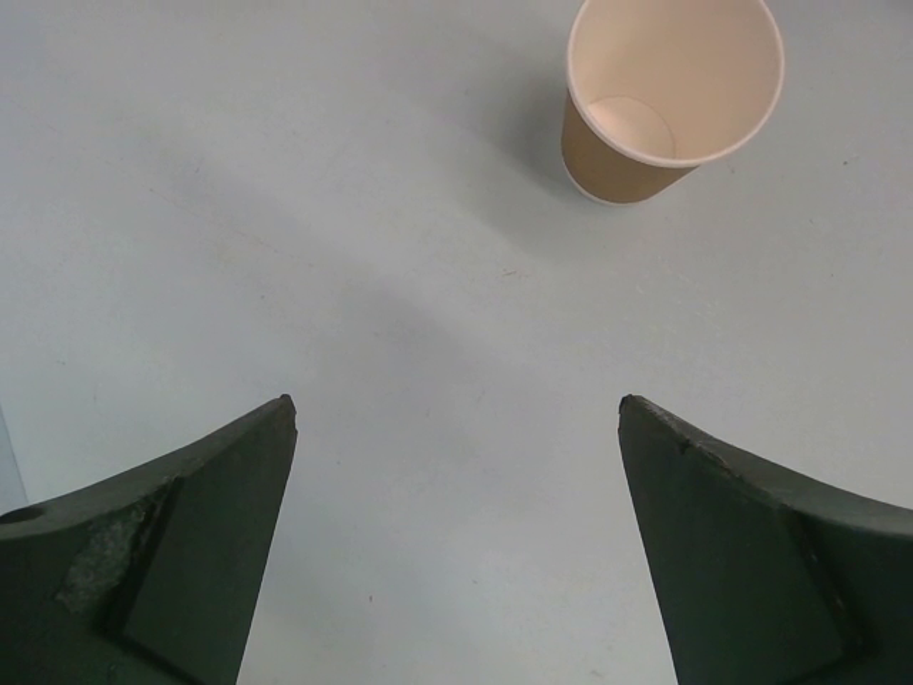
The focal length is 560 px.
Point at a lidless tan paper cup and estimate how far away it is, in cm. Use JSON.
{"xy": [674, 79], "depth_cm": 27.8}
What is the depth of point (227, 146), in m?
0.31
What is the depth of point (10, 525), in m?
0.07
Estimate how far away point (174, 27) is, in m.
0.32
